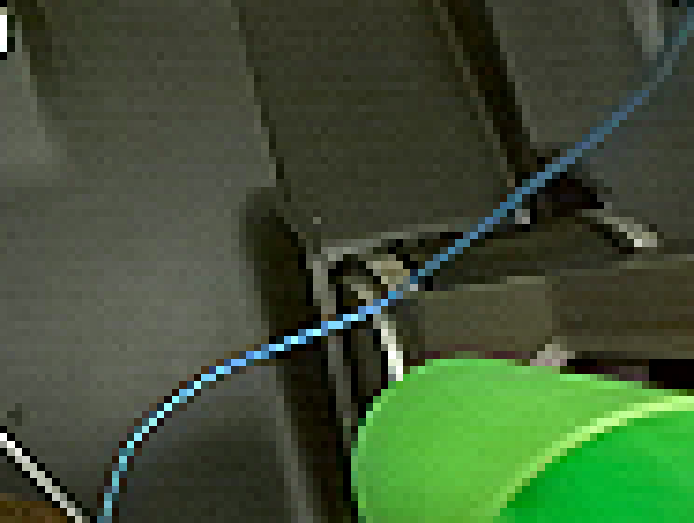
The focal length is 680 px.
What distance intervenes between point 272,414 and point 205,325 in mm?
66

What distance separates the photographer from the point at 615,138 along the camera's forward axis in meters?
0.533

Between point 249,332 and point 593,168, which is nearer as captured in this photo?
point 249,332

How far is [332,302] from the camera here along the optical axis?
374 millimetres

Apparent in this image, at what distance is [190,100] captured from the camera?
16.79 inches

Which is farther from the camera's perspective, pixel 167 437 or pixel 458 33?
pixel 458 33

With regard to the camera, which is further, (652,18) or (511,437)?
(652,18)

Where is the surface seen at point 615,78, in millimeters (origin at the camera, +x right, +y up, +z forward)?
(203, 140, 551)

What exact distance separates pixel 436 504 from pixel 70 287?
1.011 feet

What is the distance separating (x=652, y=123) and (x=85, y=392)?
0.460m

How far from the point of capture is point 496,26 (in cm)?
52.5

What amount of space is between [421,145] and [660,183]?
0.186 meters

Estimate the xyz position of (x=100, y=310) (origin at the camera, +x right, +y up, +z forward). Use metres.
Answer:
(-0.143, -0.028, 0.380)

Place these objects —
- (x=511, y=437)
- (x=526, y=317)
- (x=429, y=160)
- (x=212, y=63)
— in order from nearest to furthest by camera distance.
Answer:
(x=511, y=437)
(x=526, y=317)
(x=212, y=63)
(x=429, y=160)

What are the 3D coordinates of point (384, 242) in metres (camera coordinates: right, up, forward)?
(0.023, 0.012, 0.435)

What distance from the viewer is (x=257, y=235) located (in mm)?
415

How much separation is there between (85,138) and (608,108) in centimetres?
38.1

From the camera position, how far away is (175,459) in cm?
36.6

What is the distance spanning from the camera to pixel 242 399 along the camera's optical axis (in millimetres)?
384

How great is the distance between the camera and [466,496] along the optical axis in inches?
4.83

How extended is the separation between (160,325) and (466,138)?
27.1 centimetres

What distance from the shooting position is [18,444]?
35.1cm

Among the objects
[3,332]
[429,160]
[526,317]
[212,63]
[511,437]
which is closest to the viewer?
[511,437]
